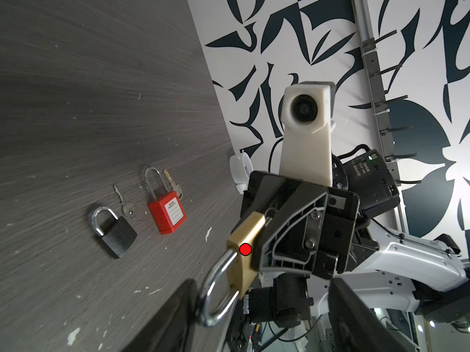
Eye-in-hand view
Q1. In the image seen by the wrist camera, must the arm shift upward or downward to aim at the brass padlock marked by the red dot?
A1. It's up.

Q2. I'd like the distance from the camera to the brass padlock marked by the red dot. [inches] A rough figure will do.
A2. Somewhere near 4 in.

